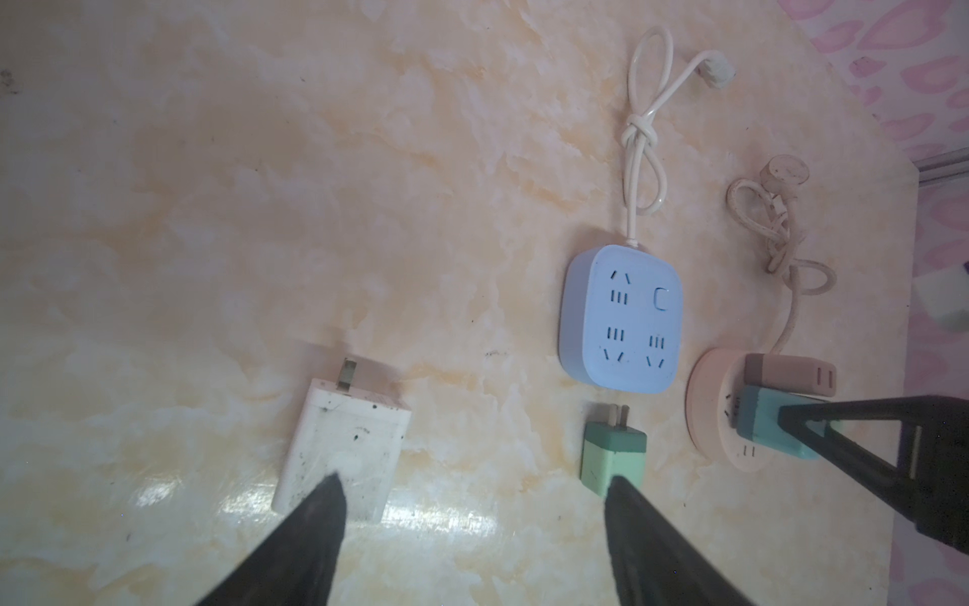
In the photo, the teal plug at (762,400) is found to the right of the gripper.
The TCP must translate sideways to align with the light-green charger at (613,449), by 105 mm to the right.
